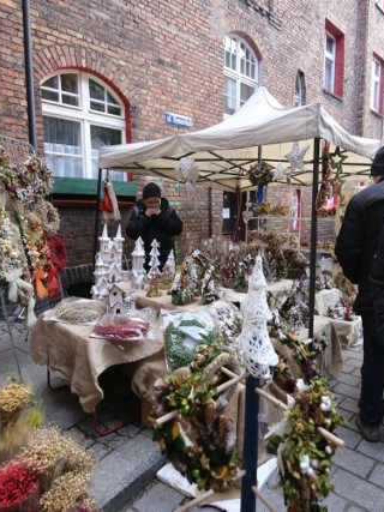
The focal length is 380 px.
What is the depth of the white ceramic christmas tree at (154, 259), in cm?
388.1
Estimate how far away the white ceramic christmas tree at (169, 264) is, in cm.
383.8
